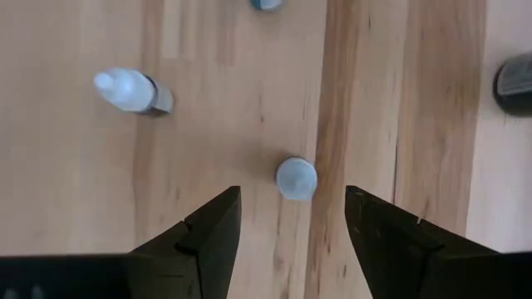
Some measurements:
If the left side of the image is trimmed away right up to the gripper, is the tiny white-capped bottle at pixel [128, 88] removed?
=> yes
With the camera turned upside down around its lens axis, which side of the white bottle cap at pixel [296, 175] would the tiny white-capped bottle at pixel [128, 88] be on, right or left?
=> right
